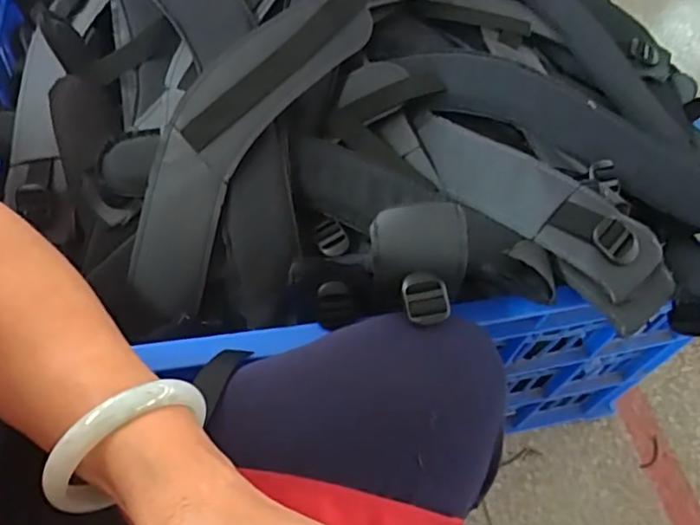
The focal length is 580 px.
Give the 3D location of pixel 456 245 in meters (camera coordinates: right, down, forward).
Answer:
(0.074, -0.012, 0.401)

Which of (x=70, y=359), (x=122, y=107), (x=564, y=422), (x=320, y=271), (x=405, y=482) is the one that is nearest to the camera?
(x=70, y=359)

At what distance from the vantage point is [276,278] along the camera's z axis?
509 millimetres

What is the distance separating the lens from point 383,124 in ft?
1.898

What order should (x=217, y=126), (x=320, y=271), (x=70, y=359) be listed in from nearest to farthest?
(x=70, y=359) < (x=320, y=271) < (x=217, y=126)

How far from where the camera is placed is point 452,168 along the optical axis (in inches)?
21.94

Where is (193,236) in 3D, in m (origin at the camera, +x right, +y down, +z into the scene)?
(-0.140, -0.024, 0.516)

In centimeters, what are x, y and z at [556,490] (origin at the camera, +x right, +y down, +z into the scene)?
(29.3, 32.3, 81.7)

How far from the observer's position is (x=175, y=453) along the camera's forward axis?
221mm

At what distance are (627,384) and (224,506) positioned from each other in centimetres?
73.3

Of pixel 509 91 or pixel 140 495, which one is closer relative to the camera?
pixel 140 495

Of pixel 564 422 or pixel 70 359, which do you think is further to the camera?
pixel 564 422

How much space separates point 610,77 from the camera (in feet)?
2.191

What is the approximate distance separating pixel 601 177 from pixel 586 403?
0.480 m

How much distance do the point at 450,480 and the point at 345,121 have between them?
0.357 meters

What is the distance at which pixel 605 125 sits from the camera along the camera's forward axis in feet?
1.866

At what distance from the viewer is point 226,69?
51.7 cm

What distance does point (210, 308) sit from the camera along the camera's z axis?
1.708 feet

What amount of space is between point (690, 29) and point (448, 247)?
5.366 ft

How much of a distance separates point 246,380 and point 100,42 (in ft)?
1.764

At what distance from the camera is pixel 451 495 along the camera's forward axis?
37.2 cm

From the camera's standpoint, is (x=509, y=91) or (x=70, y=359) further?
(x=509, y=91)

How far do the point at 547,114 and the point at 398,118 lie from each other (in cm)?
14.9
